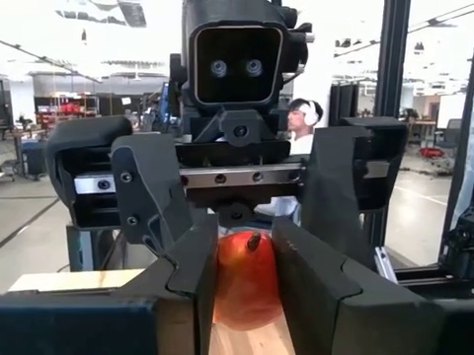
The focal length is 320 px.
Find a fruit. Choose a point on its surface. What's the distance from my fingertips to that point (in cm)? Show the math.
Where the fingertips would meet: pixel (243, 235), depth ≈ 11.0 cm
Fruit: pixel (248, 307), depth ≈ 9.5 cm
Ahead = object depth − fingertip depth = 9.5 − 11.0 = -1.5 cm
Right of the fingertips ≈ 0.0 cm
Down from the fingertips ≈ 1.9 cm
Straight-line distance = √(ahead² + right² + down²) = √((-1.5)² + 0.0² + 1.9²) = 2.4 cm
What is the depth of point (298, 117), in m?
1.920
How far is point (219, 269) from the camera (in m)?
0.096
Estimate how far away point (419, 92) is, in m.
5.035
